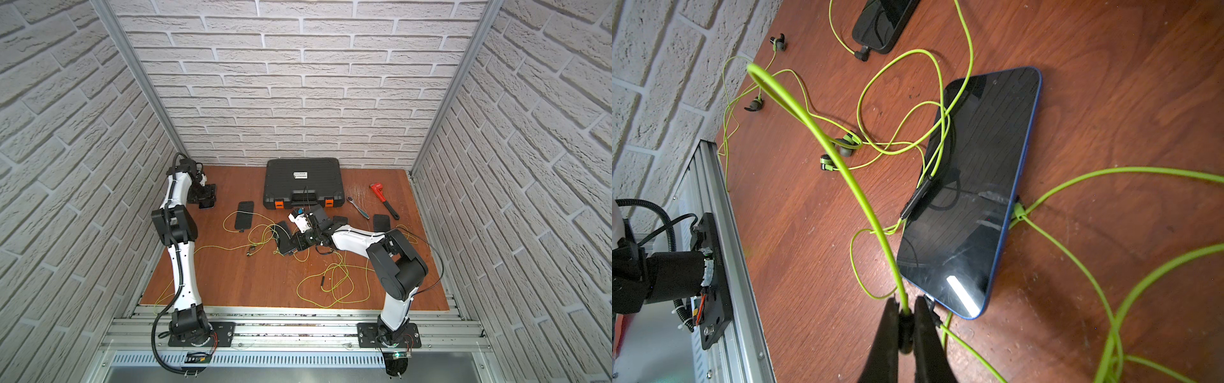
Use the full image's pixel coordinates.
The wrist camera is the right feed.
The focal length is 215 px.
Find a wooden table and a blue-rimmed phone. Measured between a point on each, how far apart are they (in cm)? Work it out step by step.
Wooden table: pixel (1108, 99), depth ≈ 11.8 cm
Blue-rimmed phone: pixel (970, 184), depth ≈ 13.7 cm
Difference in the image plane ≈ 8.3 cm
Depth difference = 13.7 − 11.8 = 1.9 cm
Total distance = √(difference in the image plane² + depth difference²) = √(8.3² + 1.9²) = 8.5 cm
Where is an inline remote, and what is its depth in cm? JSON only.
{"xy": [915, 203], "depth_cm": 15.2}
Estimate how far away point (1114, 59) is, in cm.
11.9
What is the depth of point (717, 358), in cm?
28.4
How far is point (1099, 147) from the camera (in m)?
0.12
